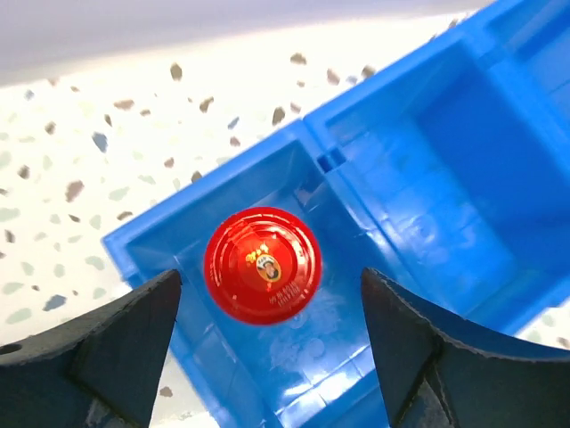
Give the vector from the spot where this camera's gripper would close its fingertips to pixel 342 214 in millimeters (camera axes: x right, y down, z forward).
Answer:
(44, -26, 93)

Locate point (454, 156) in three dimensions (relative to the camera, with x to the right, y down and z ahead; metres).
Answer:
(0.162, -0.059, 0.340)

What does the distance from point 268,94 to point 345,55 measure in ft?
0.315

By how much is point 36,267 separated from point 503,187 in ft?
1.401

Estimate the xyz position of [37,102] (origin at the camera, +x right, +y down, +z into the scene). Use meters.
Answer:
(-0.248, -0.113, 0.337)

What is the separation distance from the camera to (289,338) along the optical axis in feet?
1.041

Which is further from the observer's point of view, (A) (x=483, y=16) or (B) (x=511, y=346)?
(A) (x=483, y=16)

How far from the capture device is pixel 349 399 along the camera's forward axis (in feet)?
1.027

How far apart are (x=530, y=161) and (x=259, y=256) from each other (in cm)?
23.0

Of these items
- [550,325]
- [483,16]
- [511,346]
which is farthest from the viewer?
[550,325]

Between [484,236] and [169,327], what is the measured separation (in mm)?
326

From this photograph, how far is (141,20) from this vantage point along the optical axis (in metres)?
0.346

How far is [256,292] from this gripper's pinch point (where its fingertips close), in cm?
4.7

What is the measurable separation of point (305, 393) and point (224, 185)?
0.205 metres

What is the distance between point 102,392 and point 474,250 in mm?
350

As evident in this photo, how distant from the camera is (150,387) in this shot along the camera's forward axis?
0.114m

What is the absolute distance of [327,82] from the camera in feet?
1.205

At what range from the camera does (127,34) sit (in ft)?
1.170

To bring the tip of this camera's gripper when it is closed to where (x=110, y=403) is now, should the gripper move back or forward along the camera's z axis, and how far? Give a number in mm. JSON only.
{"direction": "back", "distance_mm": 60}

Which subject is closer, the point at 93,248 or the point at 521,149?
the point at 521,149

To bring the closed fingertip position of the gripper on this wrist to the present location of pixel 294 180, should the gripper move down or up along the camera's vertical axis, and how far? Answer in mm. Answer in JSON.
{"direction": "up", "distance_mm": 57}

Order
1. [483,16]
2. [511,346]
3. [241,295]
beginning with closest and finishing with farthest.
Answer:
1. [511,346]
2. [241,295]
3. [483,16]

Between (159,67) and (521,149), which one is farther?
(159,67)

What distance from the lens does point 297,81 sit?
0.364 meters

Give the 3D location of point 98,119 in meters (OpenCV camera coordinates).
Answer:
(-0.190, -0.096, 0.339)

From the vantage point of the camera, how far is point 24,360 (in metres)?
0.064

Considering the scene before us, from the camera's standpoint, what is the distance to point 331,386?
0.314 m
